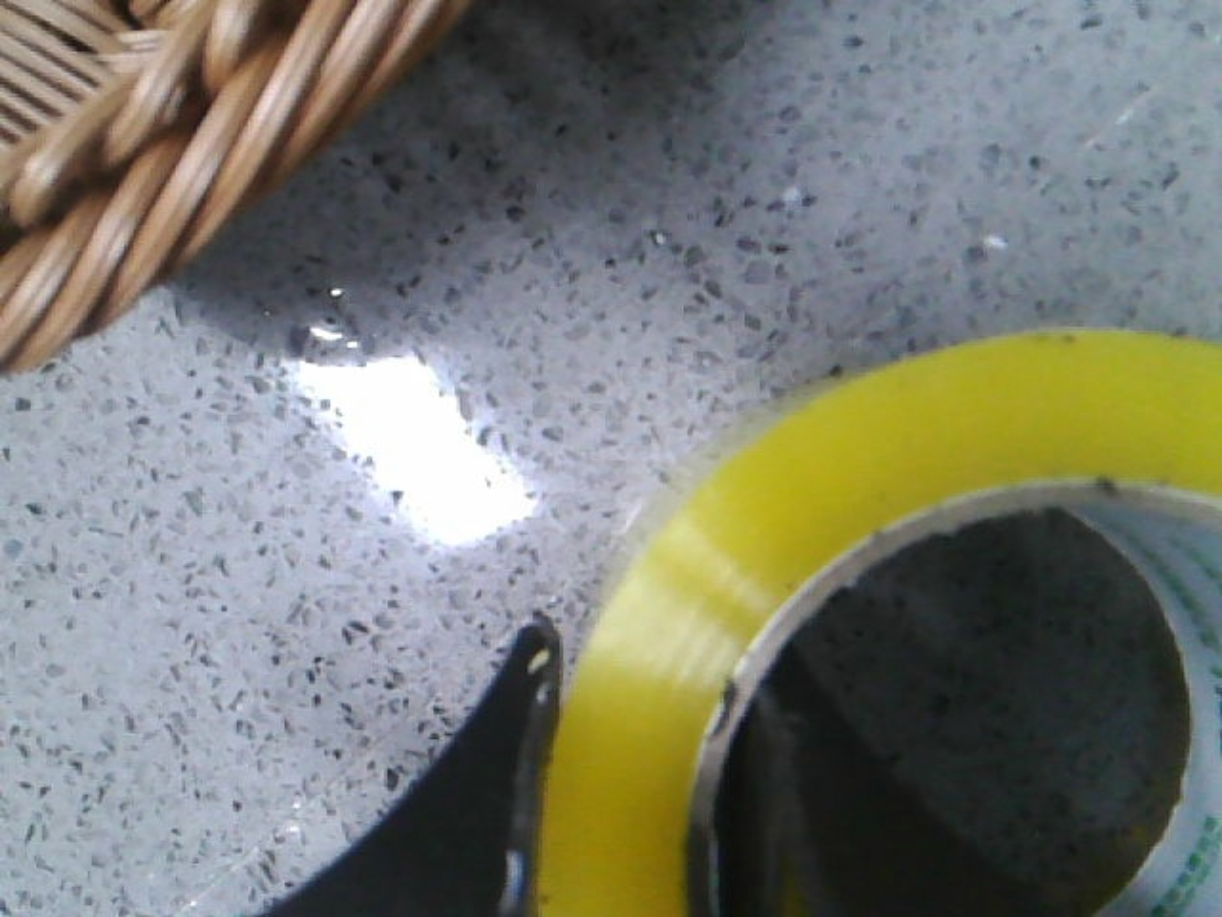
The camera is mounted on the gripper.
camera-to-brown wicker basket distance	7.4 centimetres
